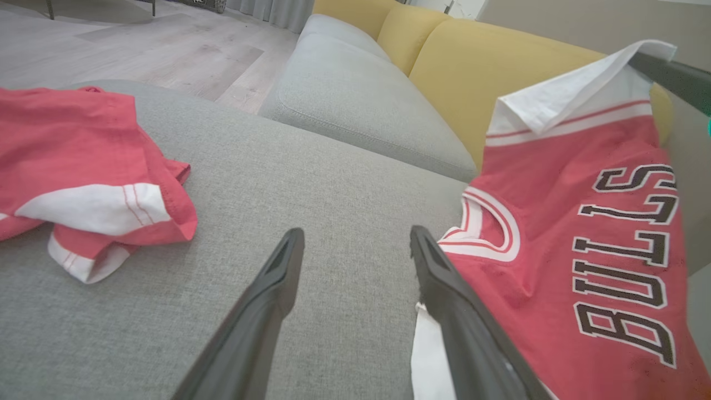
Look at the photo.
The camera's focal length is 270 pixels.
Under 4.7 in from the camera, the jersey at [583, 233]? (yes/no)
no

What is the depth value of the spot at [185, 334]? In inches, please. Number only.
5.9

how far past the spot at [217, 223] is the spot at [345, 226], depth-wise
In inches, please. Number only.
1.9

The spot at [461, 236] nearer to the lens than the spot at [589, 21]? (yes/no)
yes

What's the range from the camera to the spot at [369, 124]? In inches, please. Number only.
23.8

Work out how far the jersey at [583, 233] is from the spot at [589, 21]. In inches, please. Number only.
44.9

Measure the spot at [604, 238] to the spot at [461, 236], straight line. In inches, please. Number only.
4.4

Please give distance of the spot at [185, 334] from the spot at [369, 124]. In inches, please. Number only.
21.2

